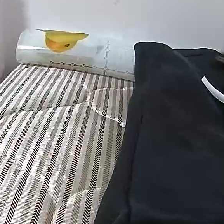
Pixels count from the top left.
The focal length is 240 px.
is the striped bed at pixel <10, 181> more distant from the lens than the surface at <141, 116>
no
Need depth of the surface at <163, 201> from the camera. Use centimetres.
Approximately 11.0 centimetres.
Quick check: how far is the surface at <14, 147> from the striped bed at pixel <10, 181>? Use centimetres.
That's roughly 3.4 centimetres.
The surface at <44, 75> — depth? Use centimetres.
It's 27.7 centimetres away.
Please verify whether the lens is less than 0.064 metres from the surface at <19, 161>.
no
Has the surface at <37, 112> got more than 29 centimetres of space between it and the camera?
no
